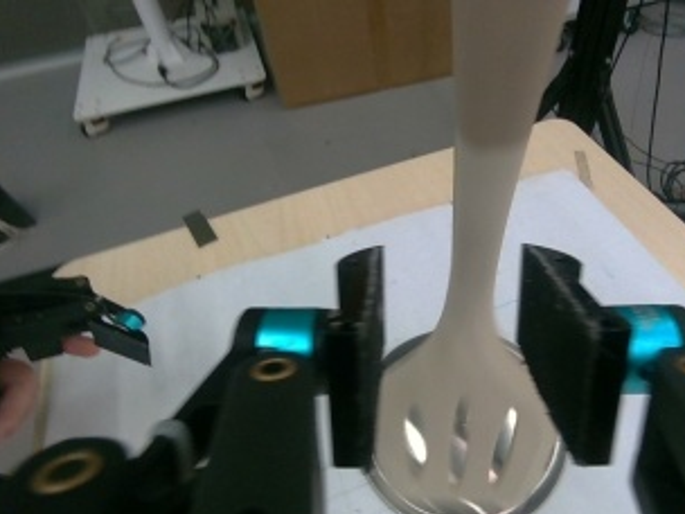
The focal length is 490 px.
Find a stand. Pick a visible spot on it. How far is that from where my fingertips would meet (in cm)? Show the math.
Where the fingertips would meet: at (441, 298), depth ≈ 11.2 cm
Stand: at (156, 64), depth ≈ 193.4 cm
Ahead = object depth − fingertip depth = 193.4 − 11.2 = 182.2 cm
Right of the fingertips ≈ -98.8 cm
Down from the fingertips ≈ -82.2 cm
Total distance = √(ahead² + right² + down²) = √(182.2² + (-98.8)² + (-82.2)²) = 223.0 cm
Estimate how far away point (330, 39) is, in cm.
171.2
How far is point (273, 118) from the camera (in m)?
1.805
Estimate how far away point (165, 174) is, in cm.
162.1
